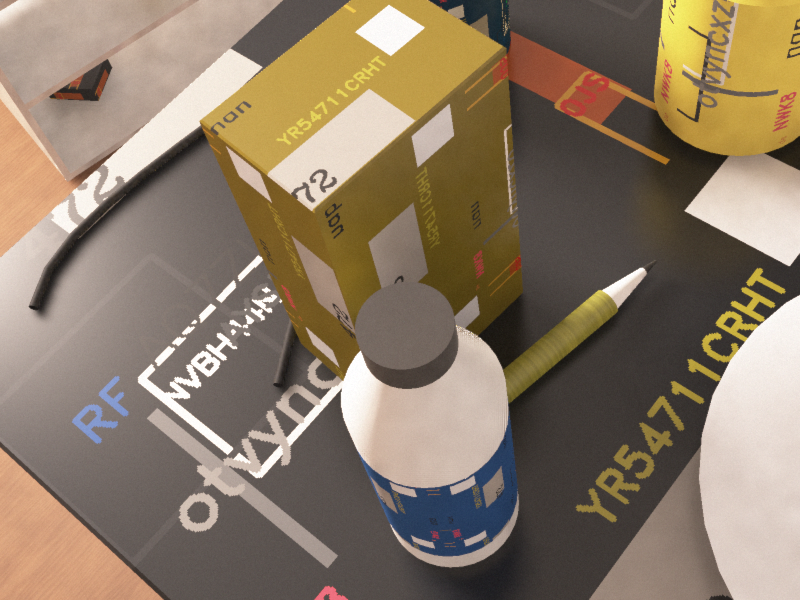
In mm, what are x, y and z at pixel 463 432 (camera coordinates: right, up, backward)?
(20, -42, -330)

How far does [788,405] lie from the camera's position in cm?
43.1

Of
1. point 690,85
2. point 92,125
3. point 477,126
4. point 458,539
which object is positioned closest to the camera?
point 477,126

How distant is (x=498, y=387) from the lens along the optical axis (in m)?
0.341

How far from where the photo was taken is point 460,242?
0.411 metres

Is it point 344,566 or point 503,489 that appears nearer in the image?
point 503,489

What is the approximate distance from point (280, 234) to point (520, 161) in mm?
189

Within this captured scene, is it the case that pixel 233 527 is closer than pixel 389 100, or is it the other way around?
pixel 389 100

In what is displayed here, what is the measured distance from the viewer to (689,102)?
48.9cm

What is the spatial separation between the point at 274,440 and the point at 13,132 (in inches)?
55.60

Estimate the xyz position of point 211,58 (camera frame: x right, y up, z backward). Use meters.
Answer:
(-0.312, 0.399, -1.718)

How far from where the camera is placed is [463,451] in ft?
1.095

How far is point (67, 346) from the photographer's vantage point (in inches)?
20.00

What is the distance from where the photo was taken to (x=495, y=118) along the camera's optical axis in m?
0.374

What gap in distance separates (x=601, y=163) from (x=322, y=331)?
0.582 feet

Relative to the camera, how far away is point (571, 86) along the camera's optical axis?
54.8 centimetres

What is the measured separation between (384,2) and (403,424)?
5.95 inches
